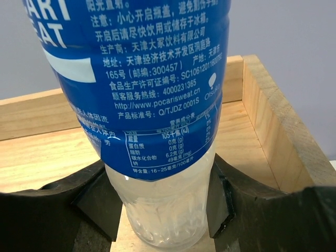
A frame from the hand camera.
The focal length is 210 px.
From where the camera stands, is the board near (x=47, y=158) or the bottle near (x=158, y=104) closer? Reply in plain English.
The board near (x=47, y=158) and the bottle near (x=158, y=104) differ in depth, and the closer of them is the bottle.
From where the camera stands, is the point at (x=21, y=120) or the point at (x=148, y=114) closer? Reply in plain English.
The point at (x=21, y=120) and the point at (x=148, y=114) differ in depth, and the closer of them is the point at (x=148, y=114).
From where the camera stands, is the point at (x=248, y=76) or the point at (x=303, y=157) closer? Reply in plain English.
The point at (x=248, y=76) and the point at (x=303, y=157) differ in depth, and the closer of them is the point at (x=303, y=157).
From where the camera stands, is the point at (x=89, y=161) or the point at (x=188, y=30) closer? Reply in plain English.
The point at (x=89, y=161) and the point at (x=188, y=30) differ in depth, and the closer of them is the point at (x=188, y=30).
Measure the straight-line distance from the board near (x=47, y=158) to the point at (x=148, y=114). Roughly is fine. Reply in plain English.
In the real scene, the board near (x=47, y=158) and the point at (x=148, y=114) are separated by 22 cm, point to point.
